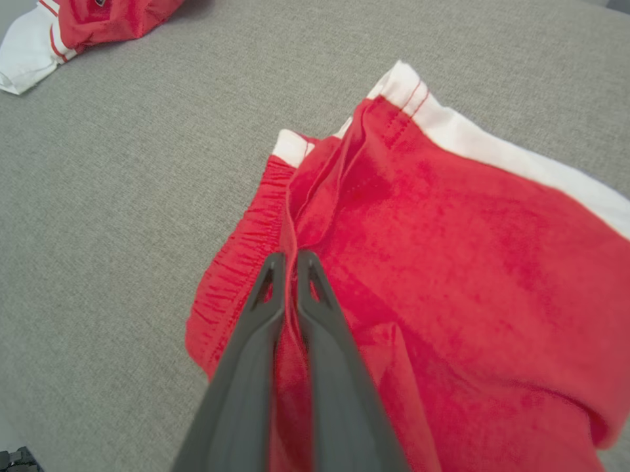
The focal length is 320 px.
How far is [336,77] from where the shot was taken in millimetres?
220

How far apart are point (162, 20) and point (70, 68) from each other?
0.092 metres

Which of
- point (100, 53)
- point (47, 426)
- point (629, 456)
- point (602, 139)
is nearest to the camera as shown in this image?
point (629, 456)

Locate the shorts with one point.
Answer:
[449, 262]

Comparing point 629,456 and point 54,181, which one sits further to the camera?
point 54,181

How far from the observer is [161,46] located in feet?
0.830

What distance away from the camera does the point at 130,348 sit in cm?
16.4

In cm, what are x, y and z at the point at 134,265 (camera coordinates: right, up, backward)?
(-10.6, -1.7, -17.9)

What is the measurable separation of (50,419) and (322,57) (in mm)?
286

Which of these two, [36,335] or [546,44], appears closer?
[36,335]

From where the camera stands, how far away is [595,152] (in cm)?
18.5

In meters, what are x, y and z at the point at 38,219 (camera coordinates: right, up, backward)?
(-0.189, 0.011, -0.199)

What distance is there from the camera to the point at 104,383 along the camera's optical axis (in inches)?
6.33

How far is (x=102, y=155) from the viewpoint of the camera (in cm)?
21.1

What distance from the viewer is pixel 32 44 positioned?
10.35 inches

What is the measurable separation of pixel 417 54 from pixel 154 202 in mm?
200

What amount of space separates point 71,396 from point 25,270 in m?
0.090

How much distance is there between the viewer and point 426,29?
23.8cm
